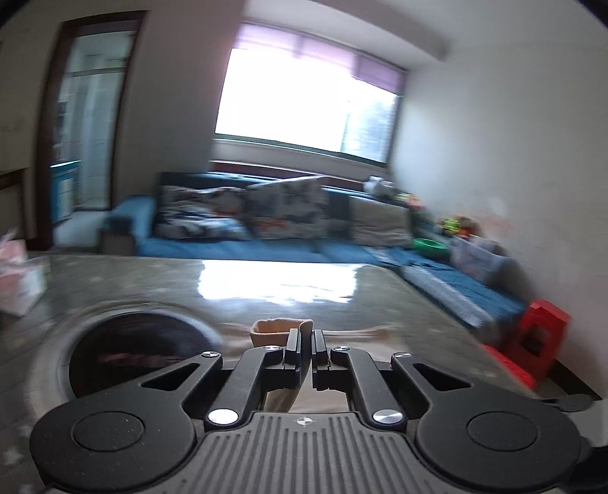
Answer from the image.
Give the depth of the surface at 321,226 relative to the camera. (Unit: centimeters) 209.8 centimeters.
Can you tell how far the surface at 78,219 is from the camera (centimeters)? 242.9 centimeters.
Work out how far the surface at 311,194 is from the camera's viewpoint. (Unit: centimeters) 203.8 centimeters.
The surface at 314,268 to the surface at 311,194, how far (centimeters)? 144.4 centimeters.
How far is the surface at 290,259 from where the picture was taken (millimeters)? 1595 millimeters.
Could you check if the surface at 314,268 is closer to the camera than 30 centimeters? No.
